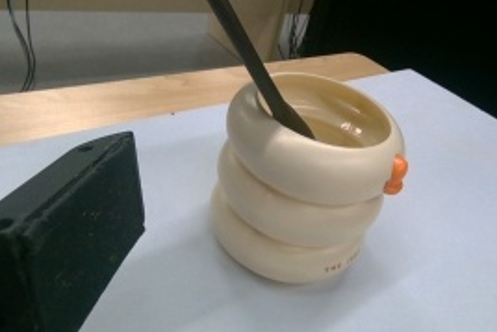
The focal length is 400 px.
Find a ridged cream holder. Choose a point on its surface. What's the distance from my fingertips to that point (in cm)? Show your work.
Where the fingertips would meet: pixel (330, 165), depth ≈ 11.4 cm
Ridged cream holder: pixel (301, 190), depth ≈ 19.8 cm
Forward = object depth - fingertip depth = 19.8 - 11.4 = 8.4 cm
Right of the fingertips ≈ -0.7 cm
Down from the fingertips ≈ 1.8 cm
Distance = sqrt(forward^2 + right^2 + down^2) = sqrt(8.4^2 + (-0.7)^2 + 1.8^2) = 8.6 cm
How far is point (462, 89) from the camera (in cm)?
127.6
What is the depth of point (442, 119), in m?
0.494
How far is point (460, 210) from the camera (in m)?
0.352
